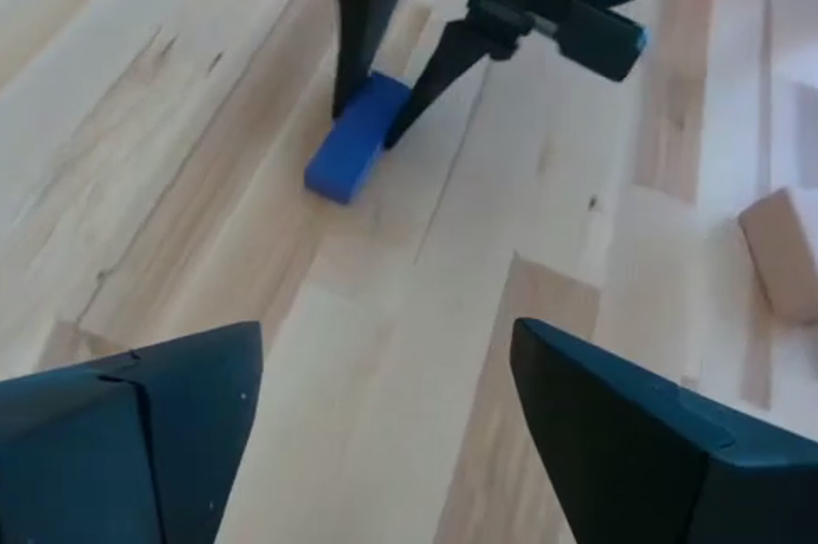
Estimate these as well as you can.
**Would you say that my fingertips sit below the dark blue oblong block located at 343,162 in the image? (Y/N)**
Y.

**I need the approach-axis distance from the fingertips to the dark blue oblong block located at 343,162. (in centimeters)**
Approx. 16.2 centimeters.

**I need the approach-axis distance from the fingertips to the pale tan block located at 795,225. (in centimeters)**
Approx. 16.3 centimeters.

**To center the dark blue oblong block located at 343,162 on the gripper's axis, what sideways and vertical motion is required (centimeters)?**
0.7 centimeters left and 0.6 centimeters up should do it.

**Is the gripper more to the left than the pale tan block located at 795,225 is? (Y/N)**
Y

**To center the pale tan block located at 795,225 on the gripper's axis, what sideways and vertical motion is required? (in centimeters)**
Aligning the claw with the pale tan block located at 795,225 in the end effector's frame takes 22.0 centimeters right and 2.5 centimeters down.

